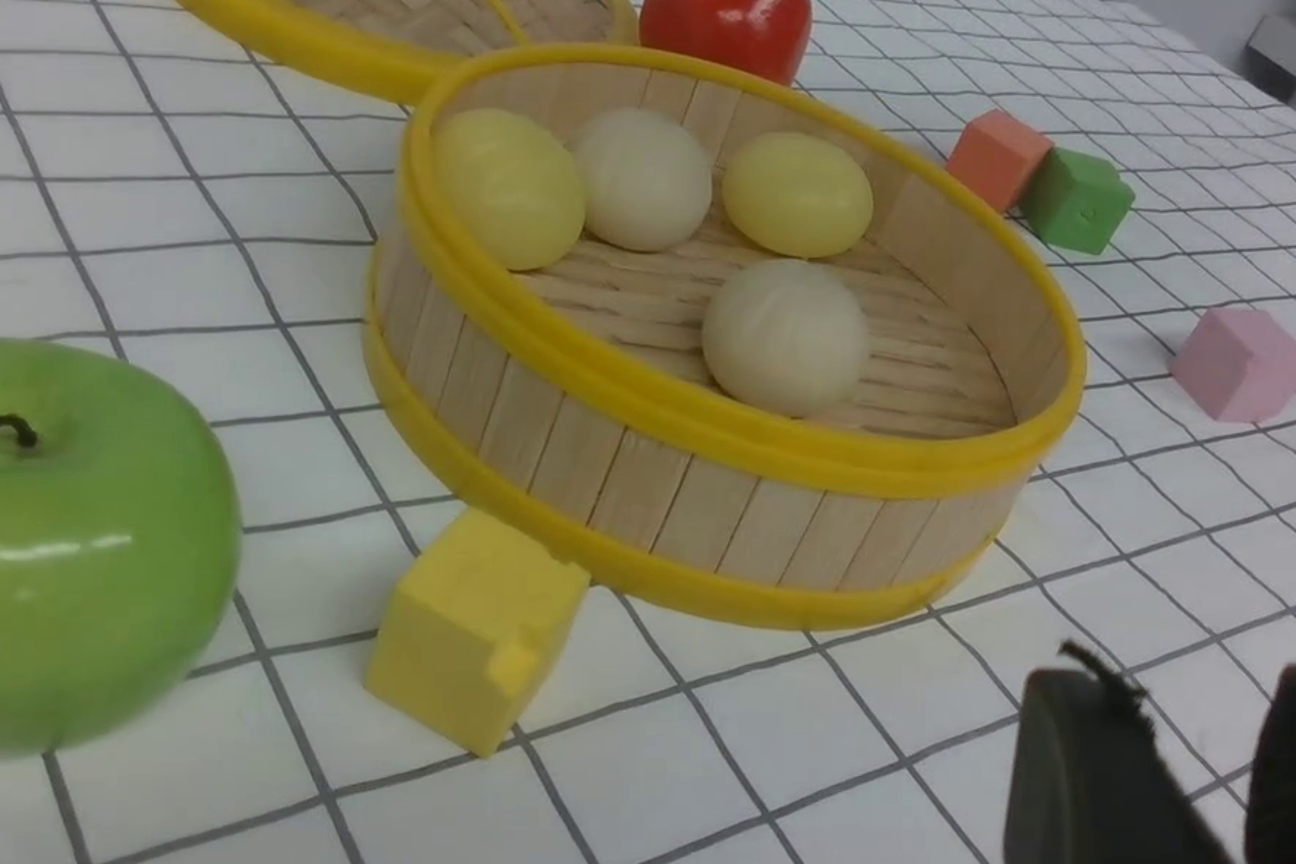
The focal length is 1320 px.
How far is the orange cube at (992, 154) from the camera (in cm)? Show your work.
Actual span ≈ 3.8 cm
Edges: (962, 135), (1030, 179)
Span in pixels = √((1030 − 962)² + (179 − 135)²) = 81 px
Distance = focal length × actual span / span in pixels = 1320 × 3.8 / 81 = 61.9 cm
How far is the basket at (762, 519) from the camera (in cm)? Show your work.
Actual span ≈ 18.8 cm
Edges: (400, 187), (1015, 494)
Span in pixels = √((1015 − 400)² + (494 − 187)²) = 687 px
Distance = focal length × actual span / span in pixels = 1320 × 18.8 / 687 = 36.1 cm
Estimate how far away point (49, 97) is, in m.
0.44
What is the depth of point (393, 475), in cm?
35.9
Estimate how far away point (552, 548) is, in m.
0.35
